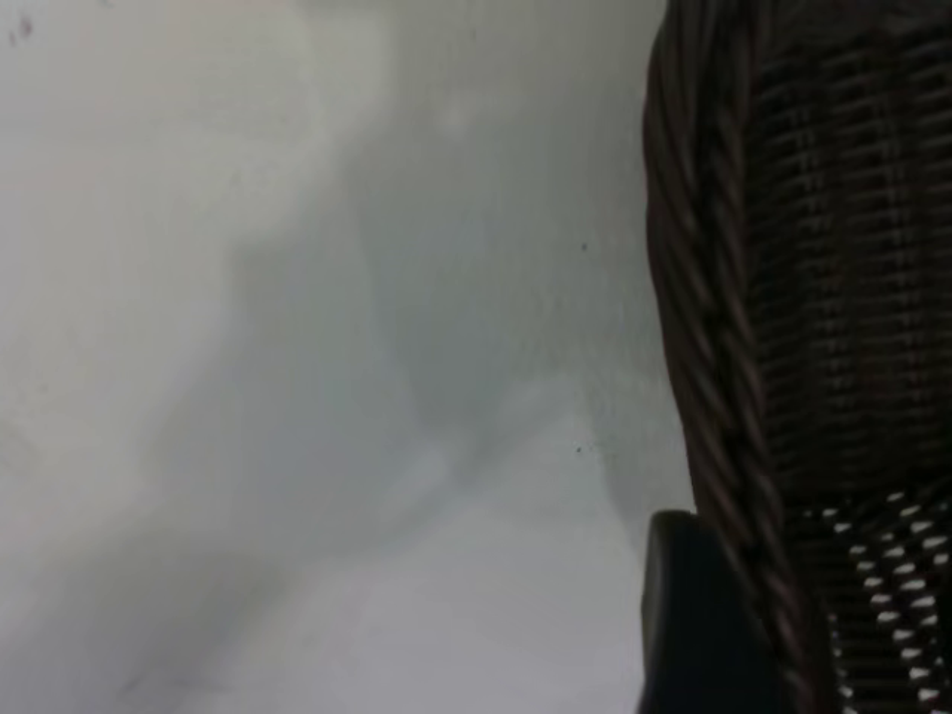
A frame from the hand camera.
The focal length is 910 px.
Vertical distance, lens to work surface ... 25.8 cm.
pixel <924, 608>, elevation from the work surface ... 2.9 cm.
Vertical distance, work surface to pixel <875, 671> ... 3.4 cm.
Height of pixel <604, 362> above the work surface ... 0.0 cm.
